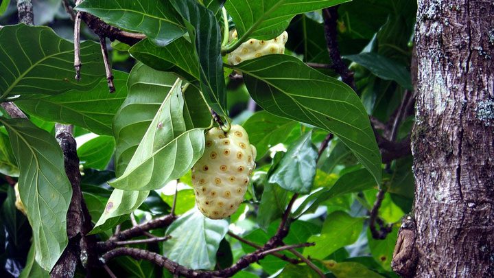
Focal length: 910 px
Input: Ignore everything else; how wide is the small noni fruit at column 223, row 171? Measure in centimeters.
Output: ~5.7cm
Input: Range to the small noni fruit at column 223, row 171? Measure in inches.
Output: ~36.1in
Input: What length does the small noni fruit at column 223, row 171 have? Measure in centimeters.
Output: ~9.7cm
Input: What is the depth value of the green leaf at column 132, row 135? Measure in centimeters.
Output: ~95.5cm
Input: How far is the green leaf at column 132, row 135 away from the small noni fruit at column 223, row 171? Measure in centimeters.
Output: ~11.0cm
